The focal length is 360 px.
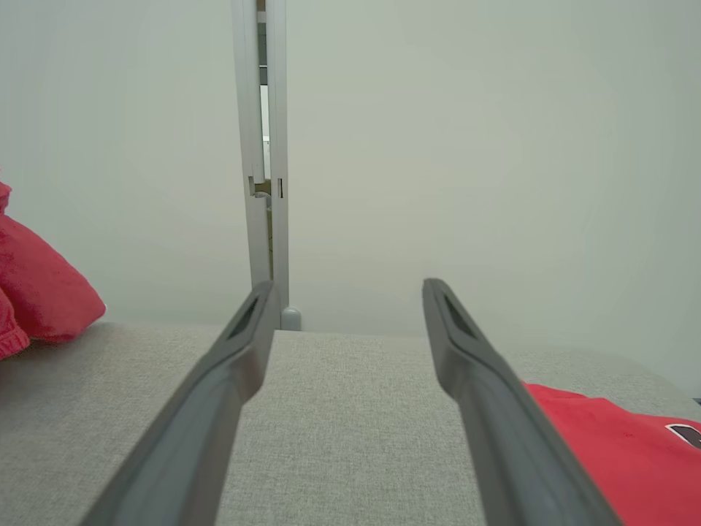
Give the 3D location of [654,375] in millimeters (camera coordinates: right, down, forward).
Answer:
(351, 130, 416)

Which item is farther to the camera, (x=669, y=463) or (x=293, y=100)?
(x=293, y=100)

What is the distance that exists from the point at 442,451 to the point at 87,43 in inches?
30.31

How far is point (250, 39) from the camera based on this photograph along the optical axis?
557mm

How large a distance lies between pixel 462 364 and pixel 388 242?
1.967ft

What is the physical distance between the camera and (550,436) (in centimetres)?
6.3

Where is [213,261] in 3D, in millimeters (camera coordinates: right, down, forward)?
(-270, -3, 701)

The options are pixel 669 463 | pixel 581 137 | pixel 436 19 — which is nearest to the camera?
pixel 669 463

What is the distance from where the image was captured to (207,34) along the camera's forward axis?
1.815 feet

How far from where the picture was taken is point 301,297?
0.727 metres

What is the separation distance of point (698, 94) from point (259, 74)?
0.707 metres

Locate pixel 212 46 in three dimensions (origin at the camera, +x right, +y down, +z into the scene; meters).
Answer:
(-0.220, -0.347, 0.559)

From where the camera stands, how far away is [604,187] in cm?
62.6

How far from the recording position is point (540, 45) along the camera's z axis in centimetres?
54.9

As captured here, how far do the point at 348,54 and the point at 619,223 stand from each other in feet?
1.815

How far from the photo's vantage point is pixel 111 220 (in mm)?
675

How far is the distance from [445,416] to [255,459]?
0.161m

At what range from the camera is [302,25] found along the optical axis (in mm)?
549

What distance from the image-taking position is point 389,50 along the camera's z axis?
1.832 feet

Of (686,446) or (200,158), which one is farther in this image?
(200,158)

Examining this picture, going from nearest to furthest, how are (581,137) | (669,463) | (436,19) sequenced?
(669,463) < (436,19) < (581,137)

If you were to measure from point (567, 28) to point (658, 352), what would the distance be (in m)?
0.653

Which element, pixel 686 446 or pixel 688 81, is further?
pixel 688 81
